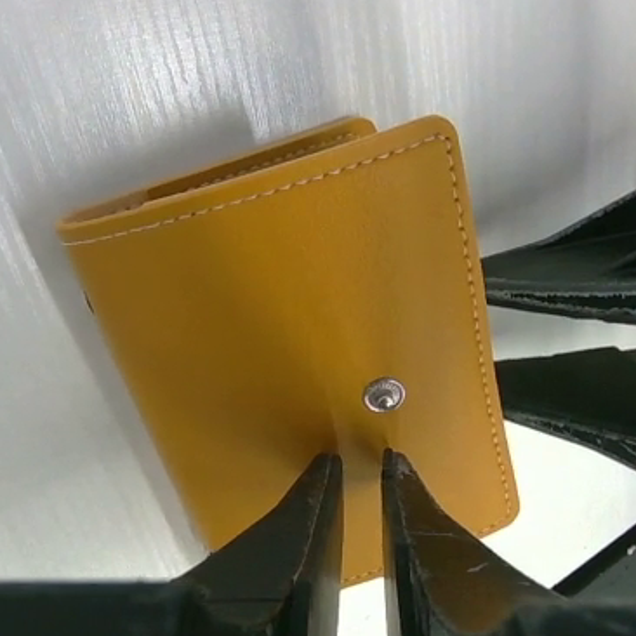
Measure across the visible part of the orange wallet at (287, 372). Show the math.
True size ~ 7.3 cm
Edges: (146, 422), (484, 303)
Size in the image = sqrt((484 - 146)**2 + (422 - 303)**2) = 358 px
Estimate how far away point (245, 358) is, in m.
0.13
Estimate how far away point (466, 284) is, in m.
0.14
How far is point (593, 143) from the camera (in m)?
0.21
